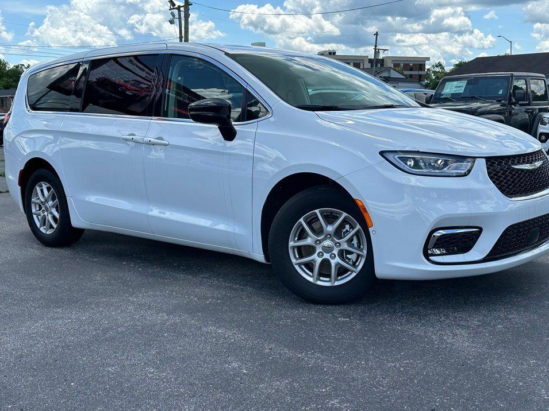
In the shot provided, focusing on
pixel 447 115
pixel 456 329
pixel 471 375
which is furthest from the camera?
pixel 447 115

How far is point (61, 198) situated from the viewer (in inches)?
239

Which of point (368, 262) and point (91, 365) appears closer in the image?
point (91, 365)

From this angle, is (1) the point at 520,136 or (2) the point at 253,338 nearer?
(2) the point at 253,338

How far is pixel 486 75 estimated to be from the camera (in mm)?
12613

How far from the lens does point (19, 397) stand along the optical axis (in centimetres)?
315

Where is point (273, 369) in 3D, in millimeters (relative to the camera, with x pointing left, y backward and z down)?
(6, -3396, 839)

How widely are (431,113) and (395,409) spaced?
2.52 metres

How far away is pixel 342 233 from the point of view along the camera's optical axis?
14.0ft

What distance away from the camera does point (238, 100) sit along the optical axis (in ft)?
15.6

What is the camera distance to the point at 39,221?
6.41 metres

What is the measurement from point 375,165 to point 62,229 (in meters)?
3.39

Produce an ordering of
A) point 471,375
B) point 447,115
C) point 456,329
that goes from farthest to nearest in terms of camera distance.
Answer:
point 447,115, point 456,329, point 471,375

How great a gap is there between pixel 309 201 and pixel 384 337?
0.99m

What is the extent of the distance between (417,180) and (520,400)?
54.6 inches

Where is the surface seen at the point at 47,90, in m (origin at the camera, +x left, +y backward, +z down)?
(2.13, -6.28, -1.07)

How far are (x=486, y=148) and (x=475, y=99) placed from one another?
8900mm

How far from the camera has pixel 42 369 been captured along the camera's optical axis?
3.47 metres

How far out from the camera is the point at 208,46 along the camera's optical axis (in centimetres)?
516

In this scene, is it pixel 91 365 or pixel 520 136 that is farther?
pixel 520 136

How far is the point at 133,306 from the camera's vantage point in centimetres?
451

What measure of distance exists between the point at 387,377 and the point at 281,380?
0.52m

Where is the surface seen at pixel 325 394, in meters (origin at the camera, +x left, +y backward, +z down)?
(-0.24, -3.10, 0.88)
